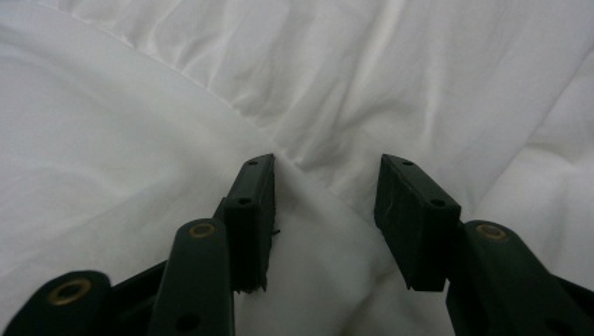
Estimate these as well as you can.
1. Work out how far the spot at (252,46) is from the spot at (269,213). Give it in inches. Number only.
3.1
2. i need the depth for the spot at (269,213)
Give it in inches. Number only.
3.7
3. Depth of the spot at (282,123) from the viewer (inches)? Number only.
4.9
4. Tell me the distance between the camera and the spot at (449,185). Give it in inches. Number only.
4.6
